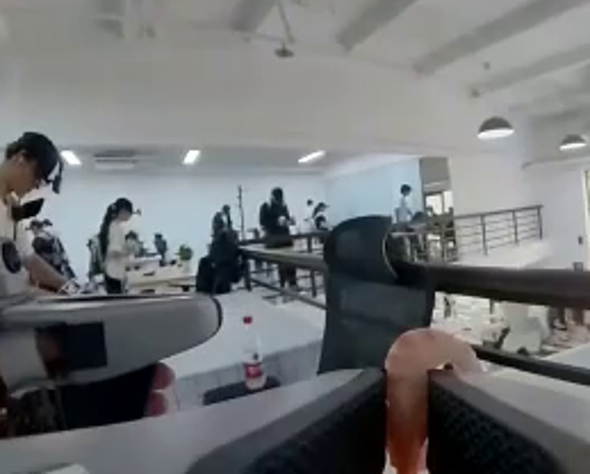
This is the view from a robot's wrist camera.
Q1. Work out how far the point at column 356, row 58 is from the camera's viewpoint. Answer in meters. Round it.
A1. 4.38 m

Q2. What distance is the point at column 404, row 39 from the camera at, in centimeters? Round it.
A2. 404 cm

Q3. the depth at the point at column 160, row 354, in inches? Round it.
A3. 7 in

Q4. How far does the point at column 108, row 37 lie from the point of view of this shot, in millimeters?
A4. 3422 mm

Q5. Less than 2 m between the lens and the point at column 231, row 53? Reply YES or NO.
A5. NO

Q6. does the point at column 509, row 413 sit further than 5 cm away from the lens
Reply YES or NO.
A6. YES

